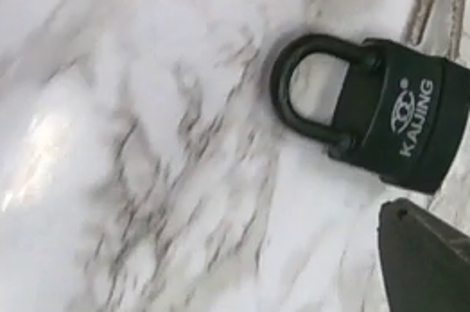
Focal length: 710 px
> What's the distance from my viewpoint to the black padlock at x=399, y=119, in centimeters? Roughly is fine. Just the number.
28
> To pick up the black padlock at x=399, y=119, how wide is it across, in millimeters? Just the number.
50
